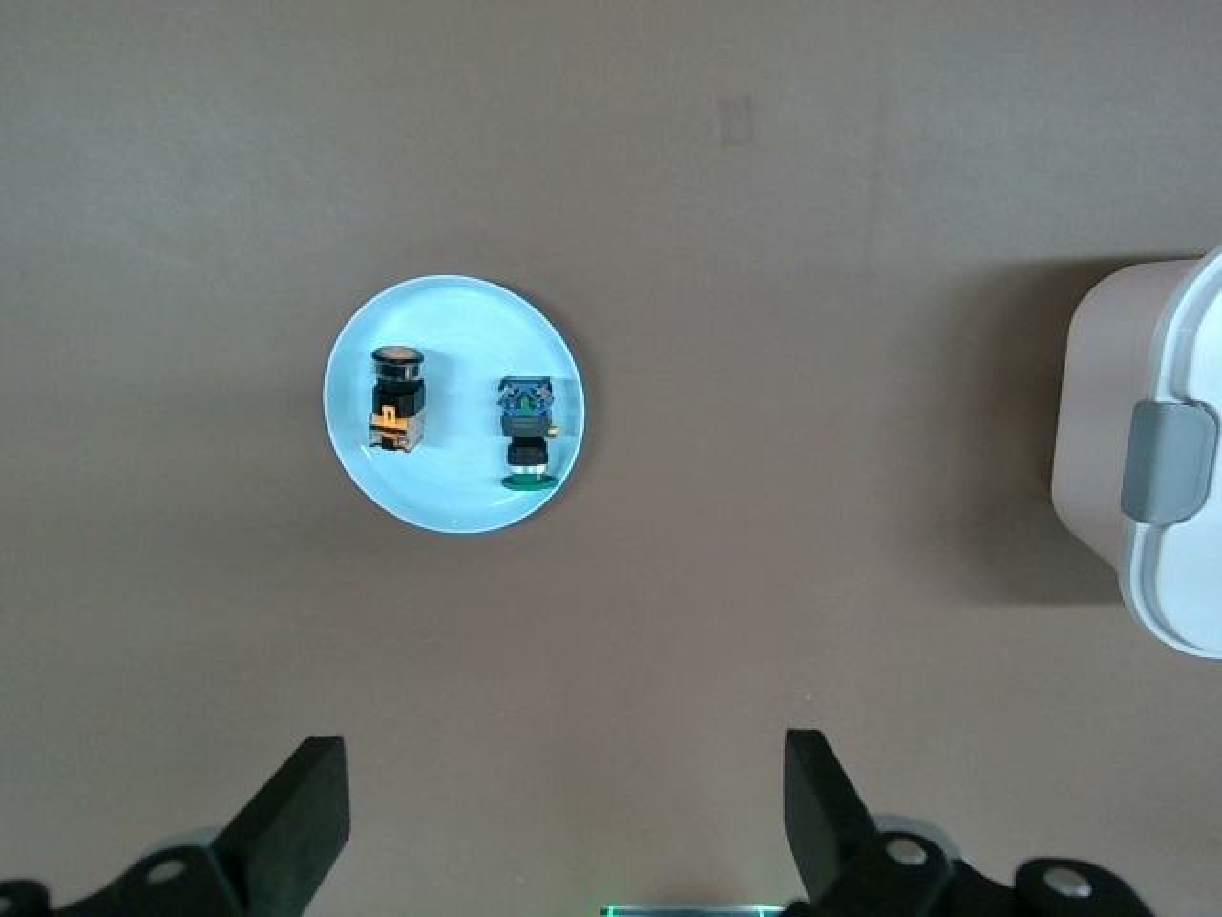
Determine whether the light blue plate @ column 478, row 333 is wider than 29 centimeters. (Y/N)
N.
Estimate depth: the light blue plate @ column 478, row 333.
Roughly 52.2 centimeters.
